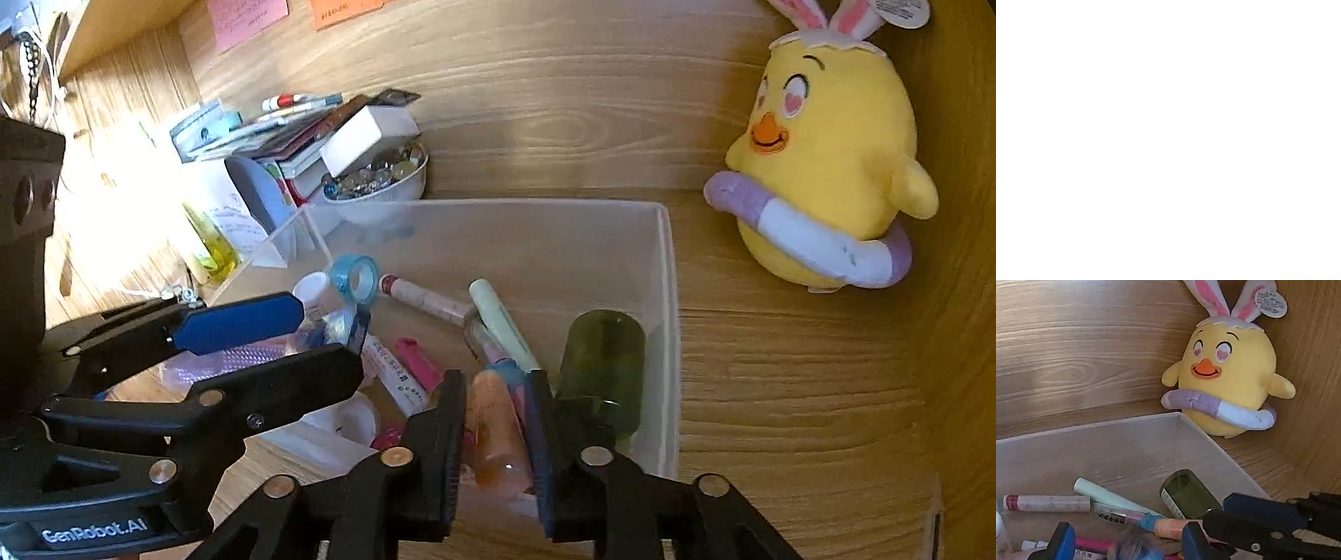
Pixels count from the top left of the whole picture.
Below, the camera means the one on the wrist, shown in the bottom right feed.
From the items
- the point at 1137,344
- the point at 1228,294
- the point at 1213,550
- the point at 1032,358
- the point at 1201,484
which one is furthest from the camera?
the point at 1228,294

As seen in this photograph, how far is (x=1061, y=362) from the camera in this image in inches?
12.81

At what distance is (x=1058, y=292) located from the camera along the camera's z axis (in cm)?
27.4

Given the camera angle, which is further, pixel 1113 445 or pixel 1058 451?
pixel 1113 445

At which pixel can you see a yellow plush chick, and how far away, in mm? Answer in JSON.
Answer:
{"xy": [1228, 374], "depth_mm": 323}

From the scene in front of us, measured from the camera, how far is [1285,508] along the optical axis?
5.62 inches

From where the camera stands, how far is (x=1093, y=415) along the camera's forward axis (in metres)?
0.373

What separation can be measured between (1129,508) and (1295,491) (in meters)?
0.242

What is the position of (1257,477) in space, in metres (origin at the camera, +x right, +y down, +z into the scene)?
(0.123, 0.074, 0.329)

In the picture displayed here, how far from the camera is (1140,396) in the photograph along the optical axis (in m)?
0.435

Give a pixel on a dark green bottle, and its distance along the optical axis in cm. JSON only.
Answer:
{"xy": [1187, 495], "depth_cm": 21.8}

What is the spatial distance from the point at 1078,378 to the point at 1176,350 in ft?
0.556

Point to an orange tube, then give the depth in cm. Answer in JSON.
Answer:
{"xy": [1171, 529], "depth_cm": 17.7}

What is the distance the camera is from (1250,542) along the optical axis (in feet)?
0.394

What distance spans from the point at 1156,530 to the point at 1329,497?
135 mm

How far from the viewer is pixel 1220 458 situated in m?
0.228

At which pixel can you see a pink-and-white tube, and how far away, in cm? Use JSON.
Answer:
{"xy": [1046, 503], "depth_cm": 19.8}

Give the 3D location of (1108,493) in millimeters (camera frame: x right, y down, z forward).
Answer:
(-55, 67, 224)

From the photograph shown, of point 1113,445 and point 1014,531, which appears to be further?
point 1113,445

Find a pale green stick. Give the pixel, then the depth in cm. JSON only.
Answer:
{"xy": [1104, 495], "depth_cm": 22.1}

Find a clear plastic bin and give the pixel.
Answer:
(1046, 436)

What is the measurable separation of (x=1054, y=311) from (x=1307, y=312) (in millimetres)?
351

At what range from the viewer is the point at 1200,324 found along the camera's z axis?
1.181ft
